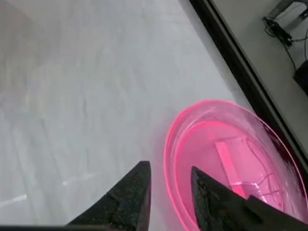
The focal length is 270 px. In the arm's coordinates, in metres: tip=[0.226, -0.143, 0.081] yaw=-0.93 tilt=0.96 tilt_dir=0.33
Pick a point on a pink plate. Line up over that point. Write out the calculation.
Pink plate: pixel (234, 169)
Where the gripper would land: (102, 214)
Gap right in the picture ≈ 0.122 m
Gap up in the picture ≈ 0.051 m
Picture right, in the arm's axes = (cos(yaw), sin(yaw)) = (cos(-0.93), sin(-0.93)) = (0.598, -0.802)
Picture up, in the arm's axes = (-sin(yaw), cos(yaw)) = (0.802, 0.598)
Move = gap right × picture right + gap up × picture up = 0.122 × (0.598, -0.802) + 0.051 × (0.802, 0.598) = (0.114, -0.067) m
Goal = tip + move = (0.226, -0.143) + (0.114, -0.067) = (0.340, -0.210) m
Length of the move = √(0.114² + (-0.067)²) = 0.132 m
Lined up already (within 0.02 m)? 0.132 ≥ 0.02, so no
